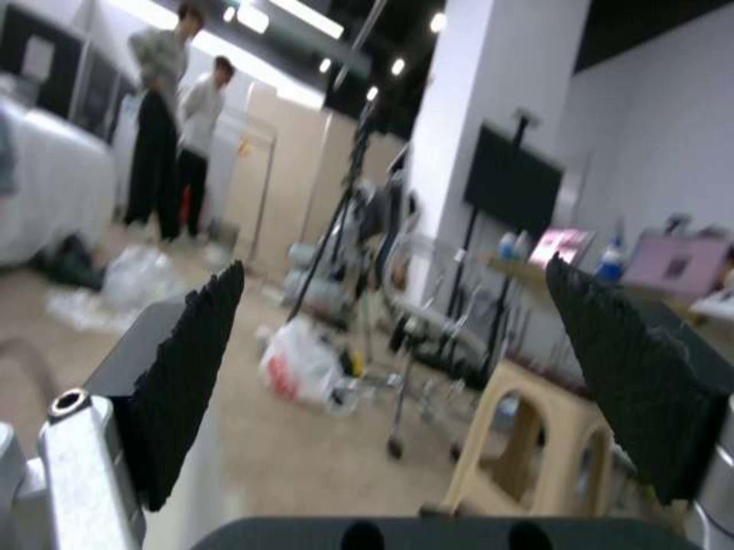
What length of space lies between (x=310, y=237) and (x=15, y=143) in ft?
11.66

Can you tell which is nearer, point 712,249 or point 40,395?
point 40,395

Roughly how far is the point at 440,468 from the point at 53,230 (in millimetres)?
2085

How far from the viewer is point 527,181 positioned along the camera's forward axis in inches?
127.71

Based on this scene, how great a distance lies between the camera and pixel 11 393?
98.2 centimetres

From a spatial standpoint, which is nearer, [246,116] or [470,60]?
[470,60]

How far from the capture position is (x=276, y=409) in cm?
151.1

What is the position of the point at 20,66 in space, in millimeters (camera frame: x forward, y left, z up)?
(3661, 3425, 1561)

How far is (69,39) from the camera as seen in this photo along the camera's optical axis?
12.682ft

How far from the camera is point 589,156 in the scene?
4.28 m

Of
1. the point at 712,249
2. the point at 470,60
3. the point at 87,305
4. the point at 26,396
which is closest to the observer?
the point at 26,396

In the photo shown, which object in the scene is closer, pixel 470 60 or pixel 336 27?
pixel 470 60

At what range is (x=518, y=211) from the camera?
3.27 metres

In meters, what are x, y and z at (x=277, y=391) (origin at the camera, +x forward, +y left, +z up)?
(1.623, 0.395, -0.375)

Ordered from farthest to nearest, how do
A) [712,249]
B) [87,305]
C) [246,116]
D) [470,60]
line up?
[246,116]
[470,60]
[87,305]
[712,249]

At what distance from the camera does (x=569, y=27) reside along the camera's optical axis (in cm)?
339.3

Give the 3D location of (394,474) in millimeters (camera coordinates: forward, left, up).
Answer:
(1374, -100, -549)

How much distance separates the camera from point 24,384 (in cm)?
103.5

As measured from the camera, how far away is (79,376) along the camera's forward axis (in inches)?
45.40

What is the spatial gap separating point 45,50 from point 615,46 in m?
6.11

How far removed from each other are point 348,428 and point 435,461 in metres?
0.39

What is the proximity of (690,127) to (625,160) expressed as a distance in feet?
1.97

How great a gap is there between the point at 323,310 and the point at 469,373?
127.0 cm
